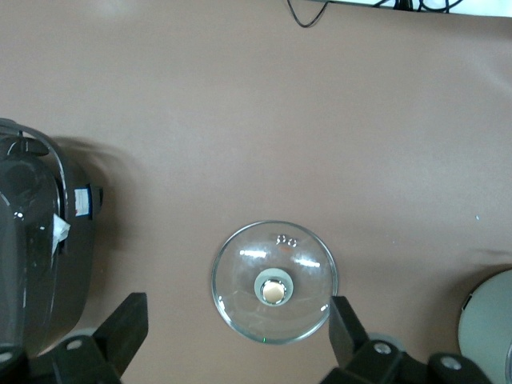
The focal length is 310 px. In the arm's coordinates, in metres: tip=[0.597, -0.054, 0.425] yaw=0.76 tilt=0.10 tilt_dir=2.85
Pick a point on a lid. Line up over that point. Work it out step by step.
Lid: pixel (274, 276)
Spot straight below the gripper: (265, 227)
Offset right in the picture ~ 0.018 m
Offset up in the picture ~ -0.084 m
Picture right, in the arm's axes = (cos(yaw), sin(yaw)) = (cos(0.76), sin(0.76)) = (0.725, 0.689)
Picture up, in the arm's axes = (-sin(yaw), cos(yaw)) = (-0.689, 0.725)
Move = offset right * picture right + offset up * picture up = 0.018 * (0.725, 0.689) + (-0.084) * (-0.689, 0.725) = (0.071, -0.048) m
New position = tip + move = (0.597, -0.054) + (0.071, -0.048) = (0.668, -0.102) m
Length of the move = sqrt(0.071**2 + (-0.048)**2) = 0.086 m
Lined up before the move (within 0.02 m)? 0.086 >= 0.02, so no
